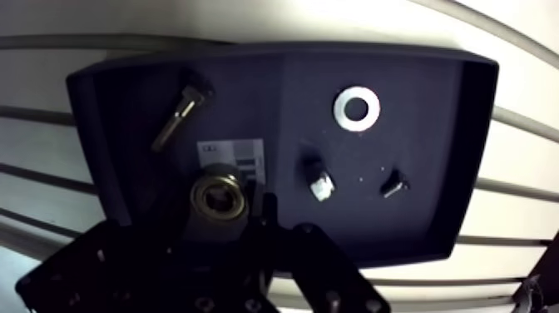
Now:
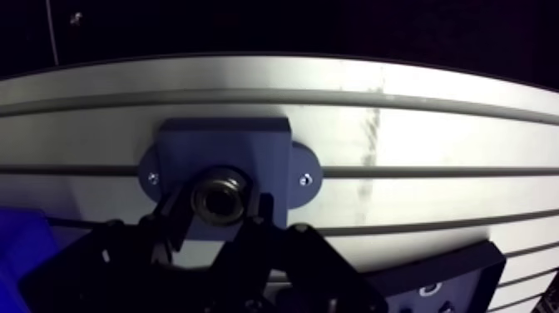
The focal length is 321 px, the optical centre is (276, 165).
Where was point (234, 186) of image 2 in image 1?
moved
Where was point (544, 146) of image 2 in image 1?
out of view
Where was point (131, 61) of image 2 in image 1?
out of view
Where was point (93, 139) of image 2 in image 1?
out of view
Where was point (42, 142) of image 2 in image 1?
out of view
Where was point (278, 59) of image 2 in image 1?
out of view
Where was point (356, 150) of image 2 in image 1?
out of view
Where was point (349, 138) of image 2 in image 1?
out of view
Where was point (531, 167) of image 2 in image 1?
out of view
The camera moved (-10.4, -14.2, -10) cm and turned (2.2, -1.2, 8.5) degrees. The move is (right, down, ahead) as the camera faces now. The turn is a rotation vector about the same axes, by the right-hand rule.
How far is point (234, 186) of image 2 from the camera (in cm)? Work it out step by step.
Match in image 1: it moved, so can't triangulate
Depth by eye ≈ 17.0 cm
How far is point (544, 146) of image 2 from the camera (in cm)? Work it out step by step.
Match in image 1: out of view, so can't triangulate
Depth by eye ≈ 20.6 cm
